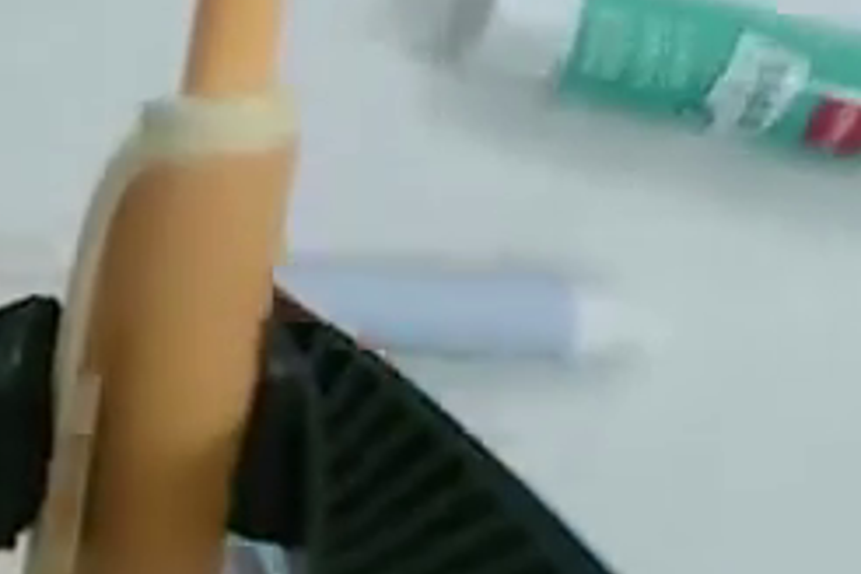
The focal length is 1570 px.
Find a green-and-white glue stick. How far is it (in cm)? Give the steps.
Position in the image: (631, 43)
Edge pixels: (703, 130), (733, 0)
Apparent size = √((733 − 703)² + (130 − 0)²) = 133 px
Real size ≈ 2.1 cm
Depth = focal length × real size ÷ apparent size = 1570 × 2.1 ÷ 133 = 24.8 cm
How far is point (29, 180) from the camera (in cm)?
24.3
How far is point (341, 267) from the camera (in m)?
0.247
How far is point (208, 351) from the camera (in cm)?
12.7
